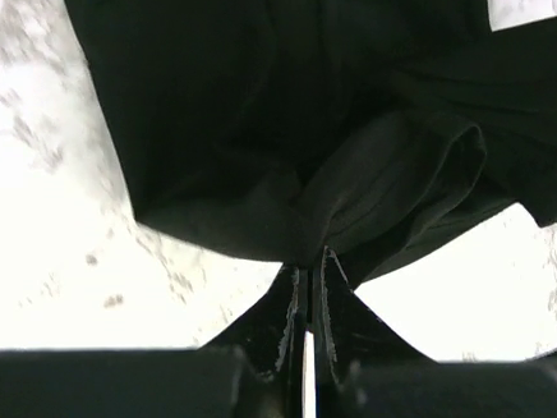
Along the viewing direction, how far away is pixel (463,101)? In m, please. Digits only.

0.196

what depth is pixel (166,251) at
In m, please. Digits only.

0.272

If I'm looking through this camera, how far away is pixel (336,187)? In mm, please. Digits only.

166

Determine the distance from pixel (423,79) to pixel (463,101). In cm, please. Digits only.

1.8

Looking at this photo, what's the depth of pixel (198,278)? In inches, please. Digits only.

11.1

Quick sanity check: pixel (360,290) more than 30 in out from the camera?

no

